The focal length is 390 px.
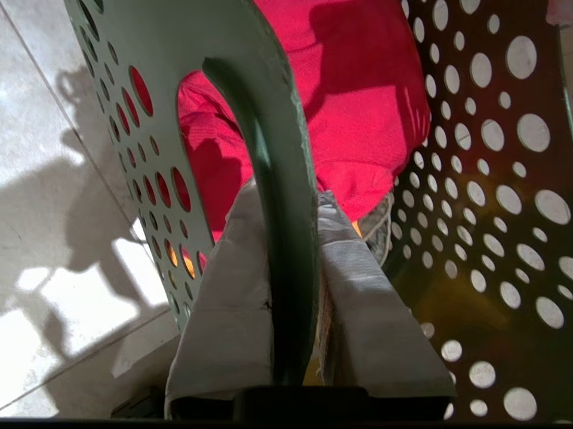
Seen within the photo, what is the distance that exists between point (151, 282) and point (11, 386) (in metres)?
0.204

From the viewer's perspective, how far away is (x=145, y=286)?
50.5cm

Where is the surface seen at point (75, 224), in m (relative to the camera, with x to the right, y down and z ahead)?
(-0.261, 0.013, 0.459)

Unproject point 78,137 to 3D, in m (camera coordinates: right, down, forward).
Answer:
(-0.255, -0.095, 0.454)

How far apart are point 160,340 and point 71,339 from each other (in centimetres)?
11.2

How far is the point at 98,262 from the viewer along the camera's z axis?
0.474 meters

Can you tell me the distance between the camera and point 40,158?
0.437 meters

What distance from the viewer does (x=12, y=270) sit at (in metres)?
0.431

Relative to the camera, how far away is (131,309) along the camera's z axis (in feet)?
1.633

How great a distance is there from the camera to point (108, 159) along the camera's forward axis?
47.2cm

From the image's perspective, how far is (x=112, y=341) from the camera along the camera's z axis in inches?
19.28

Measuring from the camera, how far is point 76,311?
1.530 feet

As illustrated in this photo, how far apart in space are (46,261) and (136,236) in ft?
0.361

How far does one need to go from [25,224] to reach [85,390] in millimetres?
226

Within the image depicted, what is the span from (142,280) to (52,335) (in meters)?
0.126

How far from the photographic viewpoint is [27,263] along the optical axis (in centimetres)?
43.8

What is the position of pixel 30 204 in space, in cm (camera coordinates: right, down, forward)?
(-30.4, -1.2, 43.6)

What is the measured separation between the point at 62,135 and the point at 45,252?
0.144m
